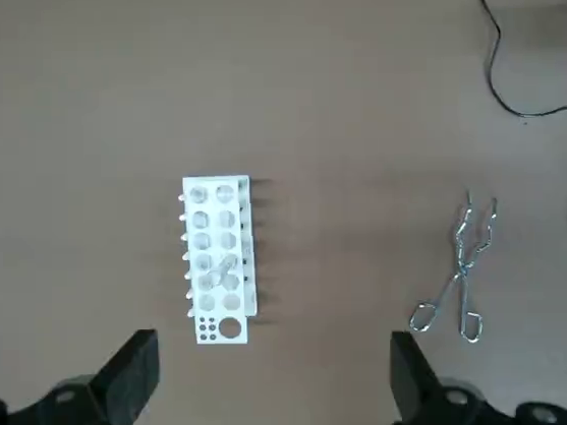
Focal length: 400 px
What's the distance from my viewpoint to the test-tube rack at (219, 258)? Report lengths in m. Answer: 0.524m
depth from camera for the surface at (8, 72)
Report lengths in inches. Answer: 23.8in
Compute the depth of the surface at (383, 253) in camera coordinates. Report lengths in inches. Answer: 23.7in
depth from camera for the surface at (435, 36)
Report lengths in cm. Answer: 54.8cm
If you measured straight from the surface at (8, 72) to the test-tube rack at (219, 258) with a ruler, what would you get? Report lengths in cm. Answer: 43.6cm
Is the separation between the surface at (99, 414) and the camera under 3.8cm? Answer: Nope
